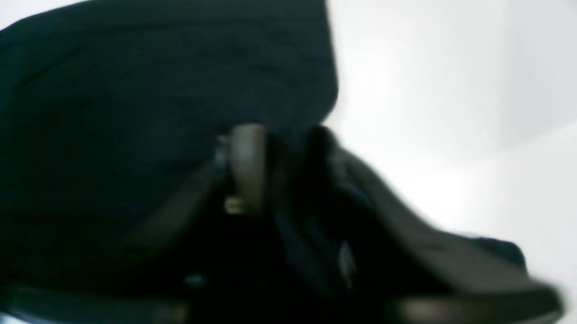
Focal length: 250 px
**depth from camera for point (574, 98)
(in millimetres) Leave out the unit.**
122

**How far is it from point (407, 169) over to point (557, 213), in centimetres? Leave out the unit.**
7.8

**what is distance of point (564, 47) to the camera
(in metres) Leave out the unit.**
0.124

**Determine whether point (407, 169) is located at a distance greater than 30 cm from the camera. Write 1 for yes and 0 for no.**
0

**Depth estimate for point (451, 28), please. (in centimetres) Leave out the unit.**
12.3

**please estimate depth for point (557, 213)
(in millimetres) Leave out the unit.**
119

